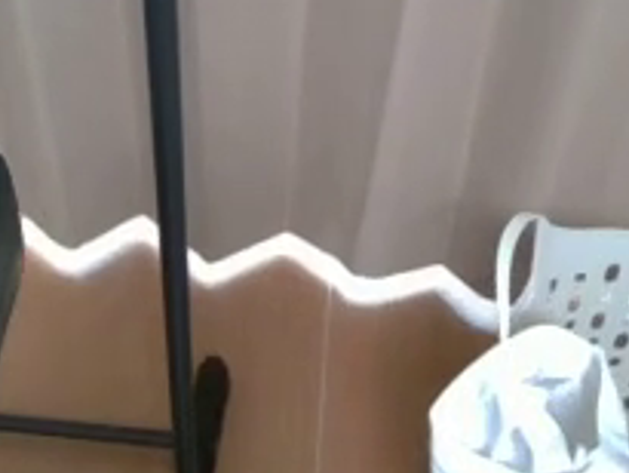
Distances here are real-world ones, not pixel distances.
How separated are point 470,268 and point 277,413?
32.8 cm

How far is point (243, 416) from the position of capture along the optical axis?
118.9cm

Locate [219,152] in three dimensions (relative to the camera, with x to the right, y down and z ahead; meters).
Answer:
(-0.112, -0.101, 1.209)

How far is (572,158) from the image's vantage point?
1.190 m

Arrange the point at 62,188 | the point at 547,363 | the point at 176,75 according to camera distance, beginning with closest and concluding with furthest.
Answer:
the point at 176,75 → the point at 547,363 → the point at 62,188

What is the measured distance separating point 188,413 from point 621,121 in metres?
0.599

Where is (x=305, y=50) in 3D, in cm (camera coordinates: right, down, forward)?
(-0.8, -21.4, 116.2)

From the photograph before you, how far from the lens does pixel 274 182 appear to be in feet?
4.235

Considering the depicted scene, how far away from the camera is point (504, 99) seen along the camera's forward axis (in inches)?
45.50

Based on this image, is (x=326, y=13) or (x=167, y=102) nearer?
(x=167, y=102)

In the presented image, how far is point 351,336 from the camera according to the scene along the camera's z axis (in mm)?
1294

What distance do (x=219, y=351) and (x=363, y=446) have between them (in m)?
0.221

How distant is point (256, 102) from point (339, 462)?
432 mm

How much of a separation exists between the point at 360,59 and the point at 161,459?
507 millimetres

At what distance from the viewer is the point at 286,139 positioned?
124.8cm

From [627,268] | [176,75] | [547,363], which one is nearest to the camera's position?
[176,75]

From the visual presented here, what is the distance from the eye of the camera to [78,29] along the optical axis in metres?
1.124

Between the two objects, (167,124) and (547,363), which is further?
(547,363)

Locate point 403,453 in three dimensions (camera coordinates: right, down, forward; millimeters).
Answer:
(107, 255, 1171)

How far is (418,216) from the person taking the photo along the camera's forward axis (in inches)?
50.59

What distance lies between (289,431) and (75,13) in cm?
53.7

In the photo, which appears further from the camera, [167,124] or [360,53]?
[360,53]

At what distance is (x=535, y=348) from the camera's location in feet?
2.725
